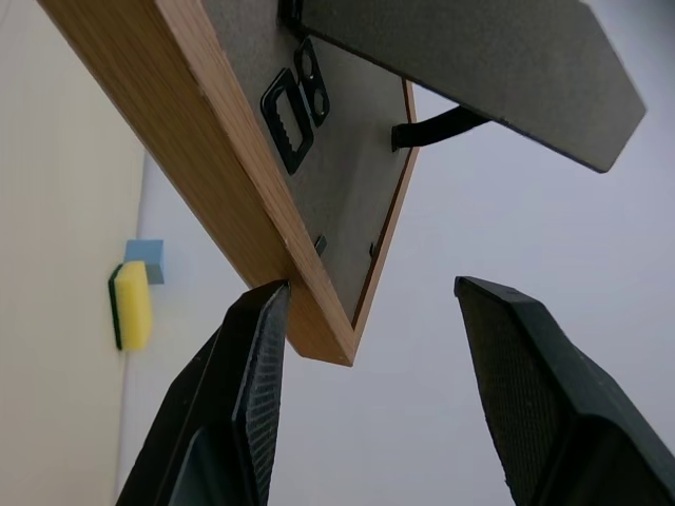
How much deeper does the spot at pixel [621, 135] sit in the image than the spot at pixel [515, 375]? 6.9 cm
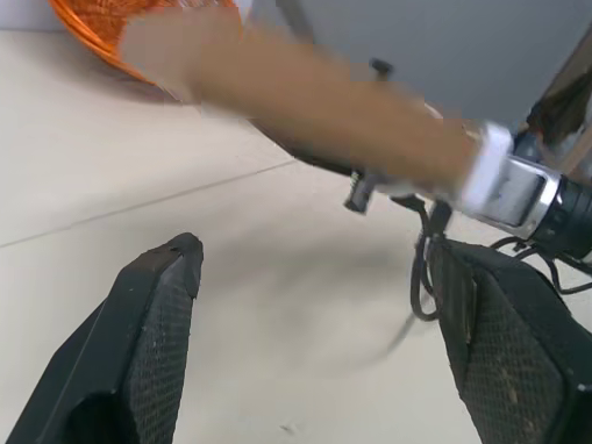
How much deeper does the spot at pixel [171, 198] sit in the image than the spot at pixel [155, 295]? 34.0 cm
